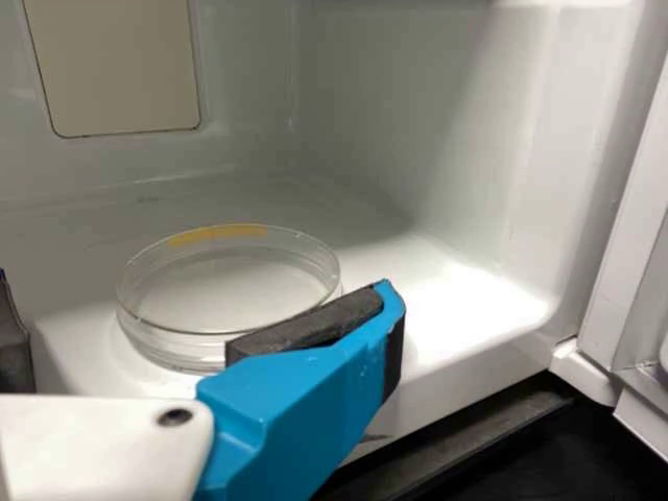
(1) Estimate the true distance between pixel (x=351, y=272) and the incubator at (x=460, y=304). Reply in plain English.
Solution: Close to 0.062 metres.
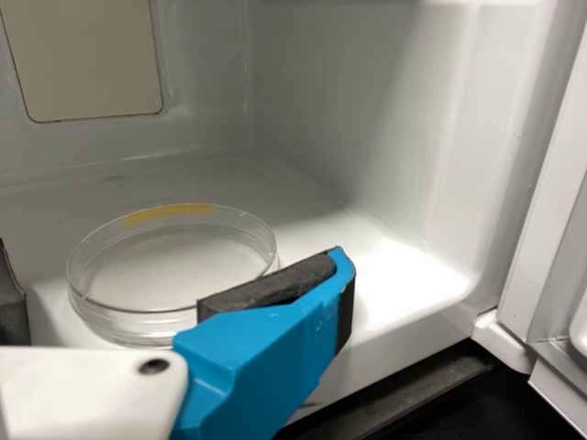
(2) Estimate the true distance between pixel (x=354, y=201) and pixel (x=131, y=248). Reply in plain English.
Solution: Close to 0.151 metres.
